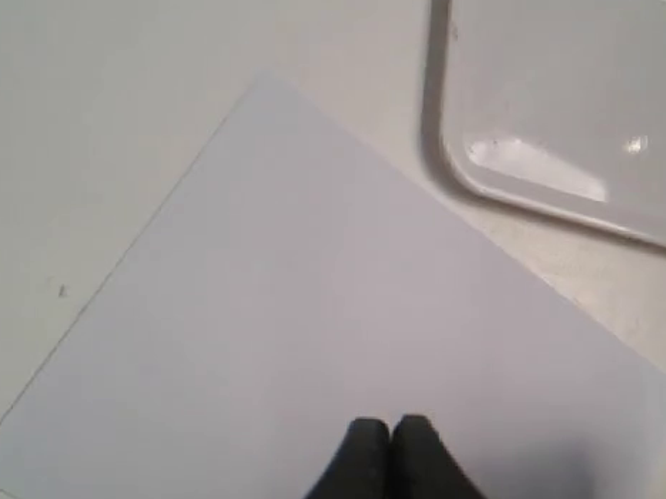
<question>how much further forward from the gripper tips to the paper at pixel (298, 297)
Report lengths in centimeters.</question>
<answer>Approx. 20.2 cm.</answer>
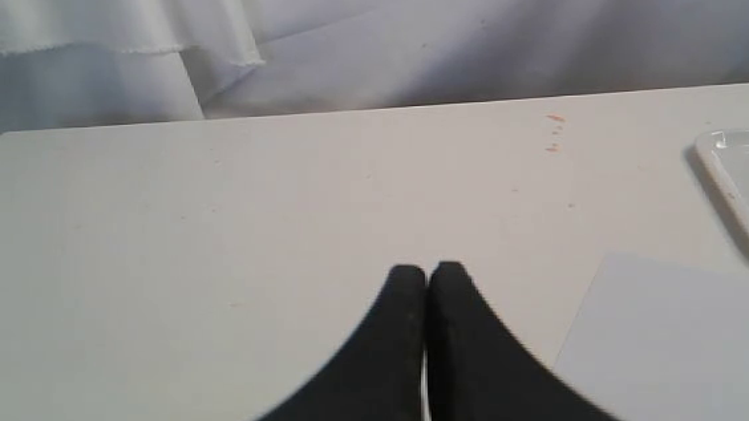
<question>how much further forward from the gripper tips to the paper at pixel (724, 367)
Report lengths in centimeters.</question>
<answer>Approx. 19.4 cm.</answer>
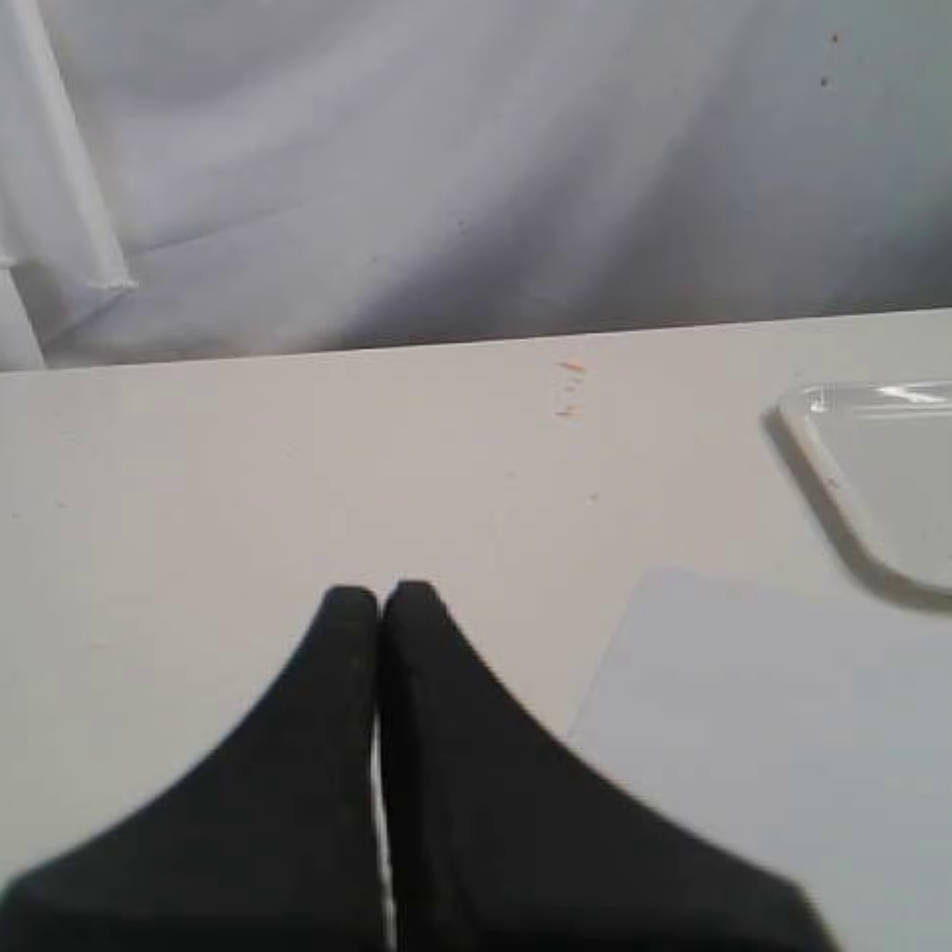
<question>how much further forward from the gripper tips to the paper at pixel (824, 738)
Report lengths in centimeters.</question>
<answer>Approx. 19.4 cm.</answer>
